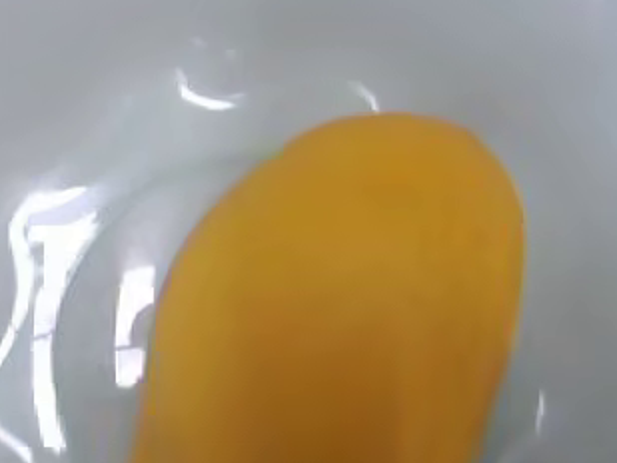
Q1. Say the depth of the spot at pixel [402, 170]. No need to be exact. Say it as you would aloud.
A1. seventeen centimetres

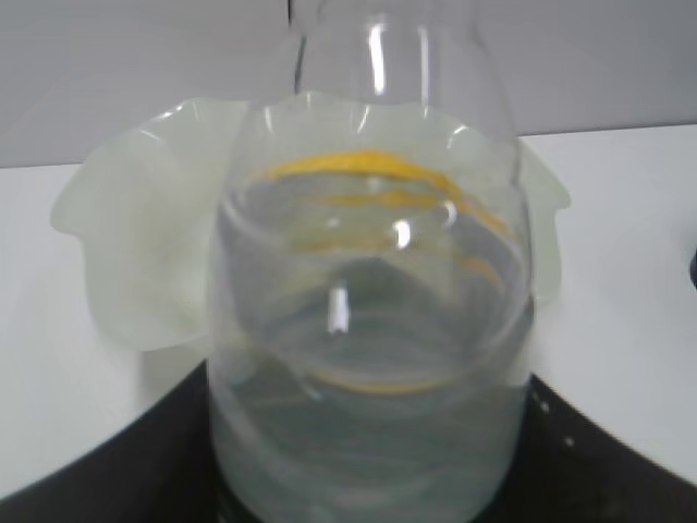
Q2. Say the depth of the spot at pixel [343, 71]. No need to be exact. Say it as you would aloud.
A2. thirty-five centimetres

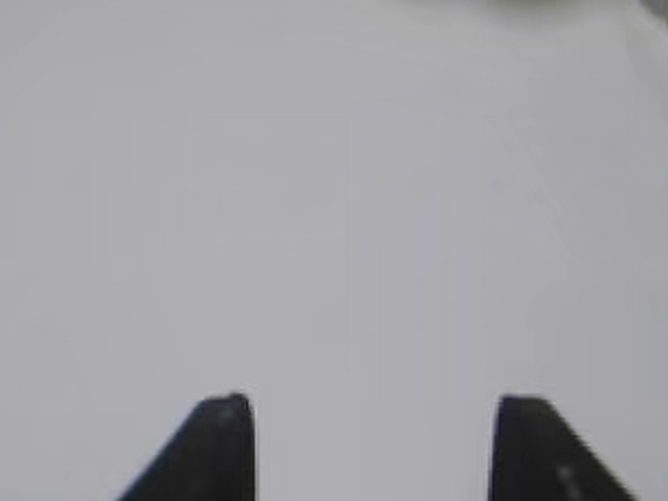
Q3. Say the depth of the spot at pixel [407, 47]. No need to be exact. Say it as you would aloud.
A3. fifty-one centimetres

